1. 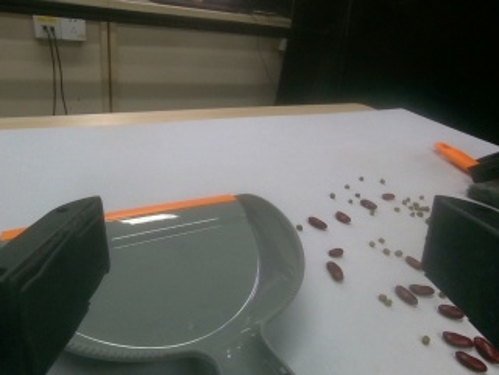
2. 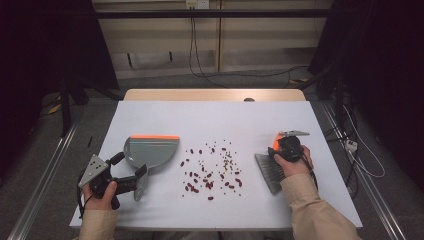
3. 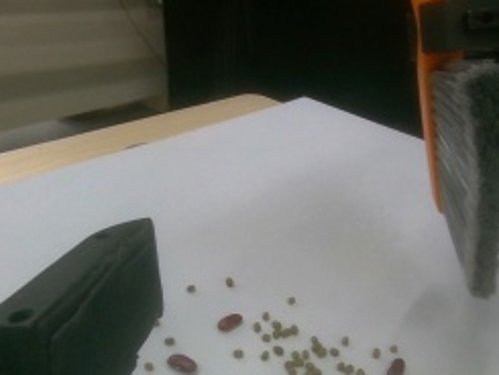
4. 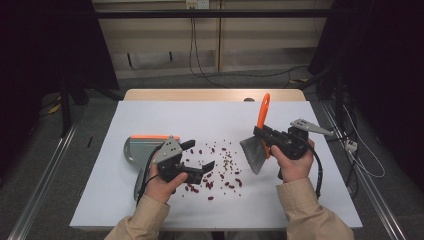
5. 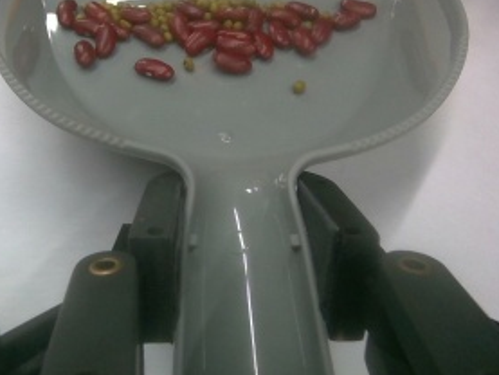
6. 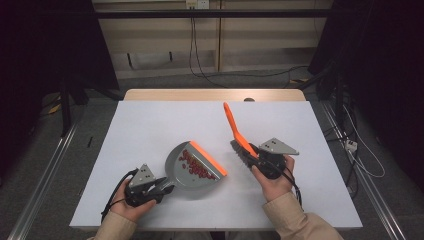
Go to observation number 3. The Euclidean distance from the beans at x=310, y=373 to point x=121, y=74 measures 60.1 inches.
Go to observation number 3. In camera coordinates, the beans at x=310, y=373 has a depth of 9.0 inches.
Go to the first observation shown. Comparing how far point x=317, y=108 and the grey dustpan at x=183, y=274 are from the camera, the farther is point x=317, y=108.
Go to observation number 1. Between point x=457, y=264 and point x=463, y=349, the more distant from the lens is point x=463, y=349.
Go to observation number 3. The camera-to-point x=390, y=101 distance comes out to 38.9 inches.
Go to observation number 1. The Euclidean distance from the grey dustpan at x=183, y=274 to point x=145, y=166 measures 5.9 inches.
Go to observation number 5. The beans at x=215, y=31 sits 7.1 inches from the camera.
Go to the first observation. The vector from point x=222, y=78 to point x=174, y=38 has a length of 11.9 inches.
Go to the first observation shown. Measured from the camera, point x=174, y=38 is 56.7 inches away.
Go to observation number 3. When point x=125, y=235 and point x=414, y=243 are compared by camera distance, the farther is point x=414, y=243.
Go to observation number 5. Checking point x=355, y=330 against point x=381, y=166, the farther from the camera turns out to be point x=381, y=166.
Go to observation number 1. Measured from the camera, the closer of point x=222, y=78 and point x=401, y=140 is point x=401, y=140.
